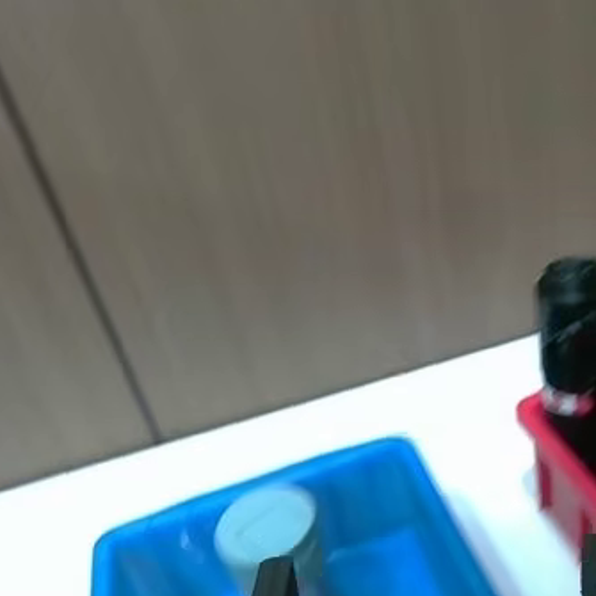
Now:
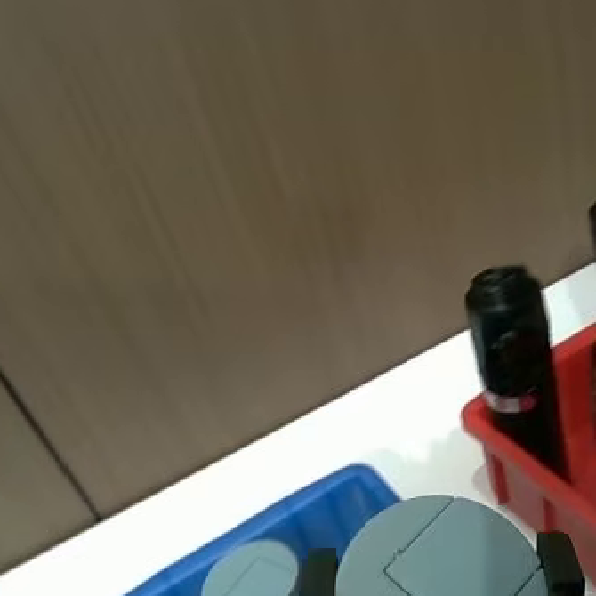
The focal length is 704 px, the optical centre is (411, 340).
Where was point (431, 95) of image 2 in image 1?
[551, 78]
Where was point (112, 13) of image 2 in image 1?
out of view
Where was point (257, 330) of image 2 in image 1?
[335, 288]
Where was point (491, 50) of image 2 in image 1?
out of view
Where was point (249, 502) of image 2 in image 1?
[297, 454]
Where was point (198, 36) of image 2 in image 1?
out of view
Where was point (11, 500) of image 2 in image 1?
[80, 406]
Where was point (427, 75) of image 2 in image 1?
[551, 57]
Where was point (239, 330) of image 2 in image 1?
[318, 284]
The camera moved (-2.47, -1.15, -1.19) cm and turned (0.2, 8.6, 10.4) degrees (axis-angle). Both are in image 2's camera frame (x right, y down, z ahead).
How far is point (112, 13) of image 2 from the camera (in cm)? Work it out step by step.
Same point in image 1: out of view, so can't triangulate
Depth by eye: about 39.2 cm
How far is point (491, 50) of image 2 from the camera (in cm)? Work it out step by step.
Same point in image 1: out of view, so can't triangulate
Depth by eye: about 52.8 cm
